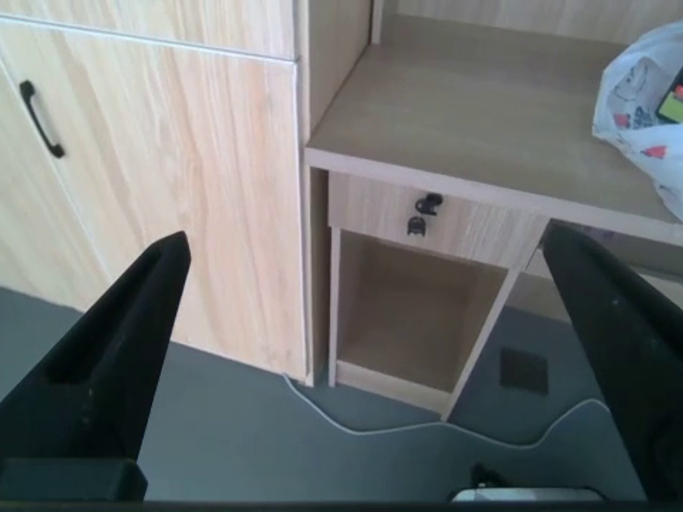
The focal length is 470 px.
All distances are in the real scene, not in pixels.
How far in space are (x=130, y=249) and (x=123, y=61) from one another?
360mm

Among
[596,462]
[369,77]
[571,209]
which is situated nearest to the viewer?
[571,209]

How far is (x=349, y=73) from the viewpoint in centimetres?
69.1

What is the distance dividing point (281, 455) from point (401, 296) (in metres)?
0.42

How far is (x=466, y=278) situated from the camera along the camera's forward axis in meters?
1.10

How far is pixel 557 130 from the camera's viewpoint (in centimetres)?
61.8

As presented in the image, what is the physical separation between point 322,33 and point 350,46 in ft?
0.47

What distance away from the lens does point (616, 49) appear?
0.77 meters

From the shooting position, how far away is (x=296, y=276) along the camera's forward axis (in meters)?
0.74

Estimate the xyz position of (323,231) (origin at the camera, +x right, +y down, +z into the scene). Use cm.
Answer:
(-2.9, -3.7, 72.1)

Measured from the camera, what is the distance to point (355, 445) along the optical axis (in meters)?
0.95

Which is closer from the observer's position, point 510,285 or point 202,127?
point 202,127

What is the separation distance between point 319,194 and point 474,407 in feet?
2.07

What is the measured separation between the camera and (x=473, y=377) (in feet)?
3.46

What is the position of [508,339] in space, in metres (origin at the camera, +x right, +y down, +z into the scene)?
(0.389, 0.197, 1.115)

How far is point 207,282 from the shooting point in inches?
32.14

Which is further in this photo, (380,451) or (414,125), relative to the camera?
(380,451)

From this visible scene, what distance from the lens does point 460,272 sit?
3.627ft

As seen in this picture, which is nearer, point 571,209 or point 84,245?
point 571,209

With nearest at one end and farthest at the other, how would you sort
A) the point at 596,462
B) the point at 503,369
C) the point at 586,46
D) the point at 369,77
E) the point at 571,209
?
the point at 571,209, the point at 369,77, the point at 586,46, the point at 596,462, the point at 503,369

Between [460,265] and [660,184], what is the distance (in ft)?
1.97

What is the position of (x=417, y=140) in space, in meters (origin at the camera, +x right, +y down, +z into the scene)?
(0.093, -0.143, 0.590)

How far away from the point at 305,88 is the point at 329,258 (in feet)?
1.04
